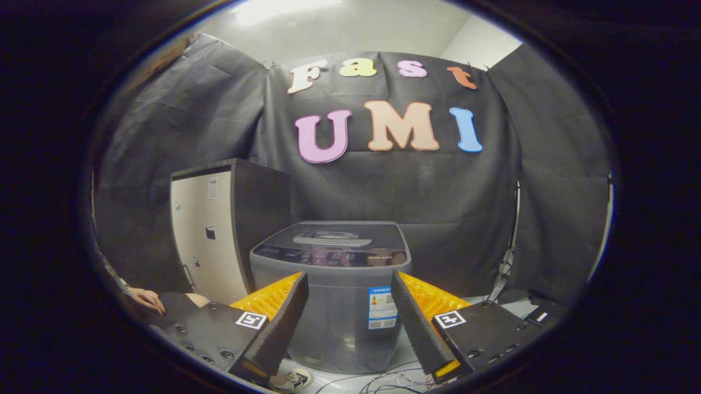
What's the depth to the washing machine @ (332, 290)? Round it.
Answer:
approximately 31 centimeters
Compute the norm of the vector from the surface at (365, 238) to the washing machine @ (332, 290). Round it.
Answer:
approximately 19 centimeters
What's the z-distance of the surface at (321, 239) from the camera? Round it.
Answer:
approximately 46 centimeters
The surface at (215, 127) — depth? Round it.
Answer:
approximately 59 centimeters
Along the viewing direction, how far away is the surface at (227, 254)? Round it.
Answer:
approximately 34 centimeters
Is the surface at (284, 254) nearer than 20 centimeters to the camera or not? True or false?
Answer:
false
If you measured straight from the surface at (215, 127) to the surface at (463, 93) with a ruler, what would you get? Round it.
Answer:
approximately 130 centimeters
How far does the camera sit from the surface at (365, 238)? Round it.
Answer:
approximately 46 centimeters
